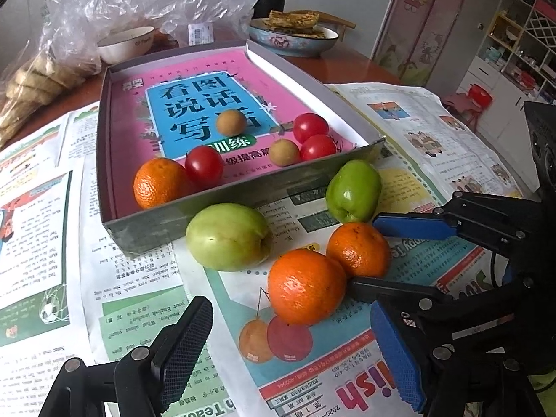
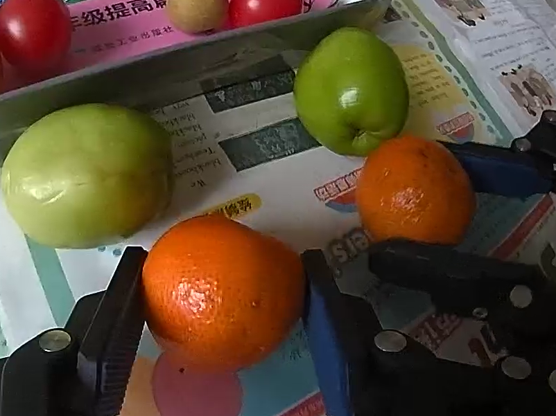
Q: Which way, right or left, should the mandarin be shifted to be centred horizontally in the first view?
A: right
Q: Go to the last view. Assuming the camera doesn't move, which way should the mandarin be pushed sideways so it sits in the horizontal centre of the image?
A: left
